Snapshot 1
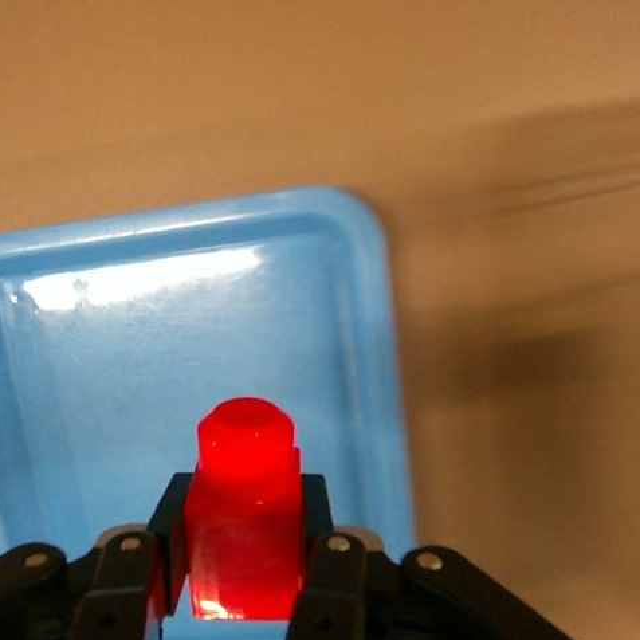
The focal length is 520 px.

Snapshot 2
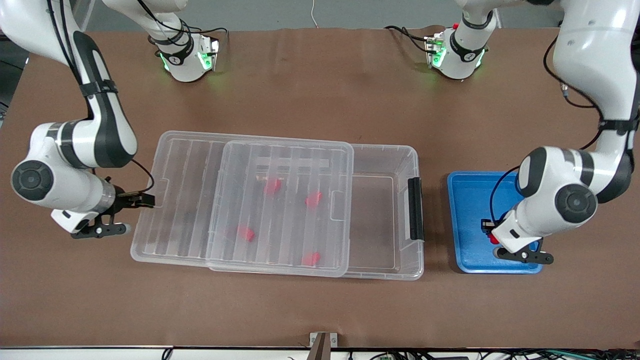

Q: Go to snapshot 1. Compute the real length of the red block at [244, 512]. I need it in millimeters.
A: 58 mm
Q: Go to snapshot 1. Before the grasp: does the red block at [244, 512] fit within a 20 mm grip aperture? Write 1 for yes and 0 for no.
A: 0
